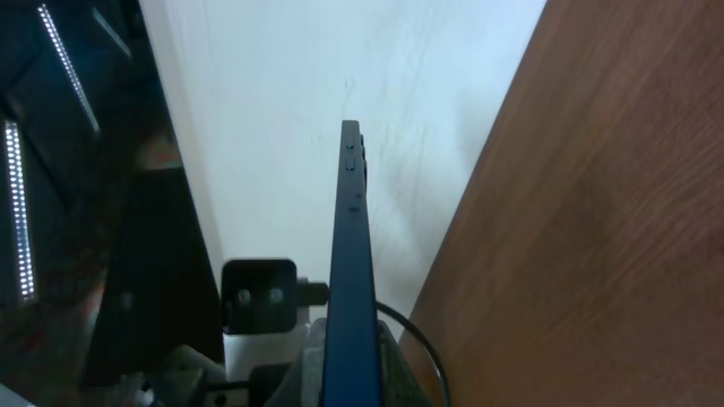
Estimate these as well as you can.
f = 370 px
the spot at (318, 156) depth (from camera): 45 cm.
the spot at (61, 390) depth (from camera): 222 cm.
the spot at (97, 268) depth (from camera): 261 cm.
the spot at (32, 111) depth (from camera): 273 cm.
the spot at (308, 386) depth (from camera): 6 cm.
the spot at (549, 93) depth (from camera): 38 cm.
